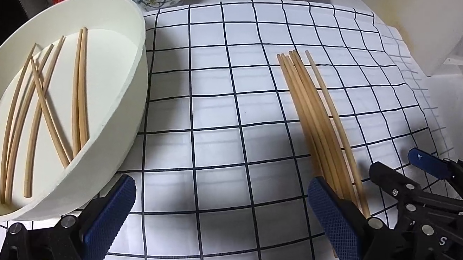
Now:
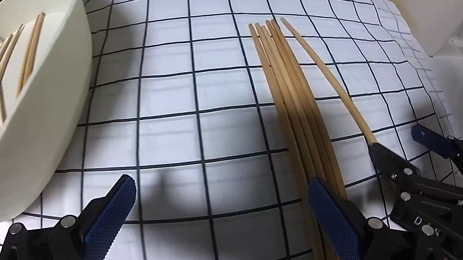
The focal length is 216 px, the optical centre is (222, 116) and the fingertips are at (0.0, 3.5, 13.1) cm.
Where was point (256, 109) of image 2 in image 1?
[285, 124]
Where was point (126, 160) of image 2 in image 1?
[183, 162]
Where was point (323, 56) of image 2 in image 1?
[334, 82]
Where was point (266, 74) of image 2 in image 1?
[292, 96]
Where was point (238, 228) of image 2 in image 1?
[272, 214]
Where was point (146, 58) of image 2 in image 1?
[193, 80]
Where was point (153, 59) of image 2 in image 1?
[199, 81]
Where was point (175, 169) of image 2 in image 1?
[223, 170]
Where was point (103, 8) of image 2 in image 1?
[147, 30]
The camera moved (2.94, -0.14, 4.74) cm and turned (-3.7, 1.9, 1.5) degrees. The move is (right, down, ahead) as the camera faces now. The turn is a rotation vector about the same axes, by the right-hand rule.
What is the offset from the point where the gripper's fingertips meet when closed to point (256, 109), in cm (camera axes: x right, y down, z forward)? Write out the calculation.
In image 1: (285, 124)
Lens distortion: too large to triangulate
Estimated depth ≈ 16.9 cm
Right of the camera = (x − centre x) × depth ÷ focal length = (256 − 222) × 16.9 ÷ 216 = 2.7 cm
Down from the camera = (y − centre y) × depth ÷ focal length = (109 − 116) × 16.9 ÷ 216 = -0.5 cm
Offset = (right, down, depth) − fingertips = (2.7, -0.5, 16.9) − (0.0, 3.5, 13.1) = (2.7, -4.0, 3.8) cm
Would closing now pinch that exact spot? no
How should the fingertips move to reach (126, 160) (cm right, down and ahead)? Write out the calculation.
In image 1: (183, 162)
Lens distortion: too large to triangulate
Estimated depth ≈ 14.5 cm
Right of the camera ≈ -7.0 cm
Down from the camera ≈ 3.2 cm
Offset = (right, down, depth) − fingertips = (-7.0, 3.2, 14.5) − (0.0, 3.5, 13.1) = (-7.0, -0.3, 1.4) cm
Would closing now pinch that exact spot? no
